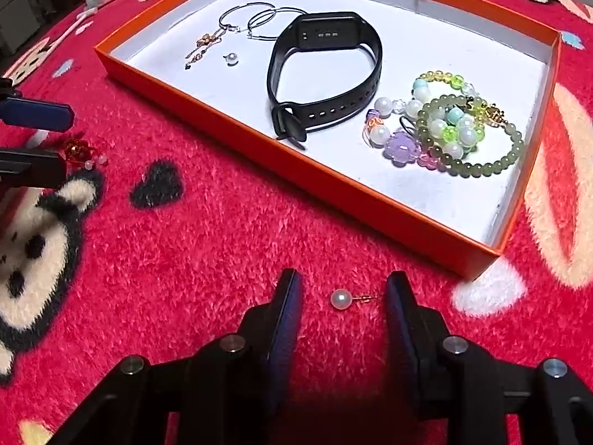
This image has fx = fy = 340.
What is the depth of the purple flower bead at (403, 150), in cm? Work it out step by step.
True size ≈ 1.6 cm
Edges: (389, 139), (415, 160)
Size in the image = √((415 − 389)² + (160 − 139)²) = 33 px
Depth = focal length × true size ÷ size in the image = 340 × 1.6 ÷ 33 = 16.5 cm
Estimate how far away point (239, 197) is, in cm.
15.5
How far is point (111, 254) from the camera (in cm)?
13.4
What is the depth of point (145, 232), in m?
0.142
